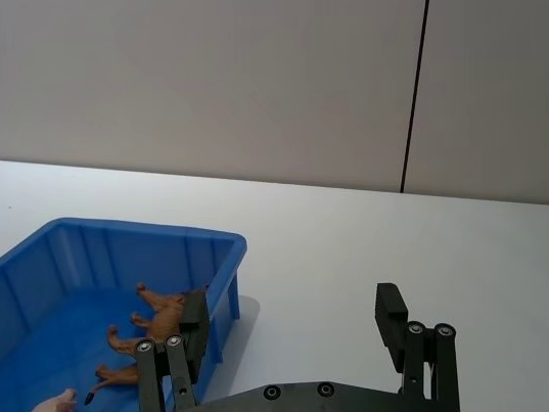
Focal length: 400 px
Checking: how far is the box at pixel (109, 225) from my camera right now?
The depth is 34.6 cm.
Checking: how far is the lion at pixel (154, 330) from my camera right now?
The depth is 29.9 cm.
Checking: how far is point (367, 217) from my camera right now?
The depth is 49.0 cm.
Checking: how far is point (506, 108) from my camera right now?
The depth is 47.1 cm.
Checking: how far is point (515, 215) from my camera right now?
The depth is 48.5 cm.
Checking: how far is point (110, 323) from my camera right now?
The depth is 34.0 cm.
